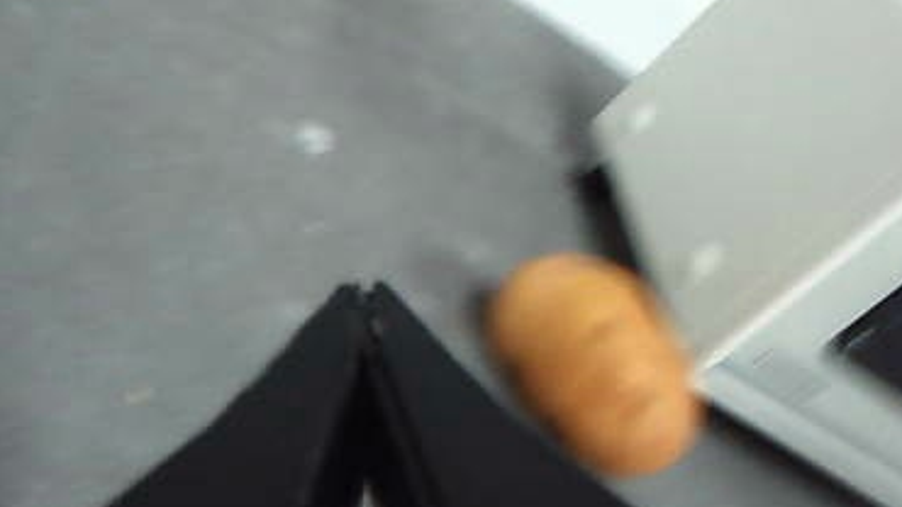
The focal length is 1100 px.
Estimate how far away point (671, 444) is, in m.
0.414
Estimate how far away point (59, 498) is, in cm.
27.1
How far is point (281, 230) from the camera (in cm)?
41.8
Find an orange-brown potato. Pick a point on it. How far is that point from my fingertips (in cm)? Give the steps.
Where the fingertips would meet: pixel (371, 362), depth ≈ 12.3 cm
Orange-brown potato: pixel (574, 325), depth ≈ 42.0 cm
Forward = object depth - fingertip depth = 42.0 - 12.3 = 29.7 cm
Right of the fingertips ≈ 7.9 cm
Down from the fingertips ≈ 5.7 cm
Total distance = √(forward² + right² + down²) = √(29.7² + 7.9² + 5.7²) = 31.3 cm
